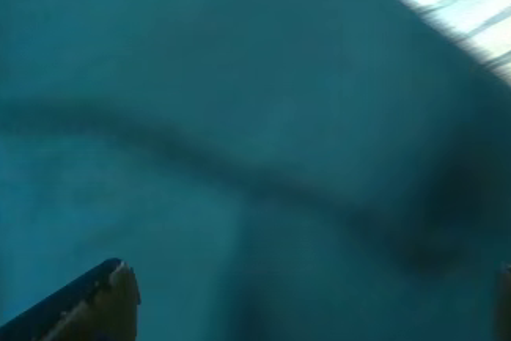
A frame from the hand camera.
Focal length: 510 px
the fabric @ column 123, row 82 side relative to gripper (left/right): left
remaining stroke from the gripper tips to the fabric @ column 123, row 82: 8 cm
